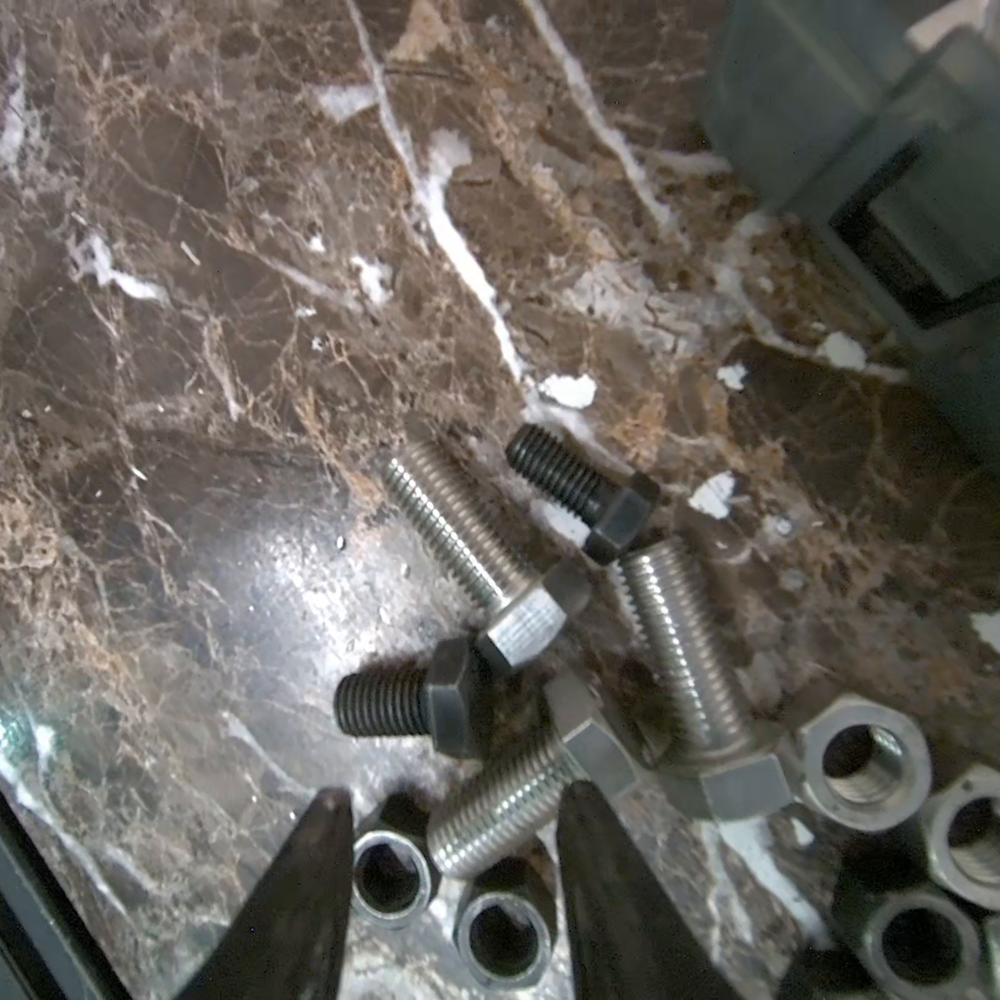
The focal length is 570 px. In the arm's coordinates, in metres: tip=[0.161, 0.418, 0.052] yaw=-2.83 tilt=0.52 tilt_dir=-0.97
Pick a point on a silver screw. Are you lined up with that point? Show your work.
Silver screw: at (510, 813)
Going straight down, the gripper lands at: (466, 764)
Error right in the image ≈ 0.008 m
Error up in the image ≈ -0.012 m
Image right, in the arm's axes = (cos(yaw), sin(yaw)) = (cos(-2.83), sin(-2.83)) = (-0.952, -0.307)
Image up, in the arm's axes = (-sin(yaw), cos(yaw)) = (0.307, -0.952)
Move = error right · image right + error up · image up = 0.008 · (-0.952, -0.307) + (-0.012) · (0.307, -0.952) = (-0.011, 0.009) m
New position = tip + move = (0.161, 0.418) + (-0.011, 0.009) = (0.150, 0.427) m
Length of the move = √((-0.011)² + 0.009²) = 0.014 m
Lined up (within 0.02 m)? 0.014 < 0.02, so yes
